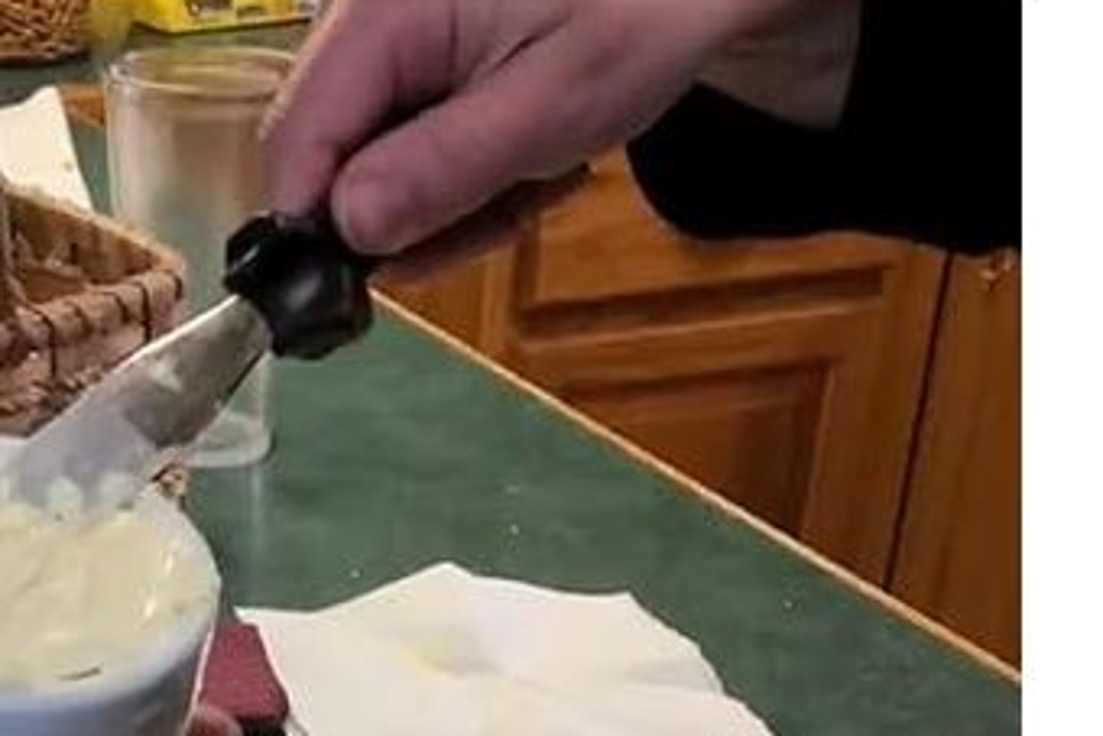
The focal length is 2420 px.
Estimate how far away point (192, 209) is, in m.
1.14
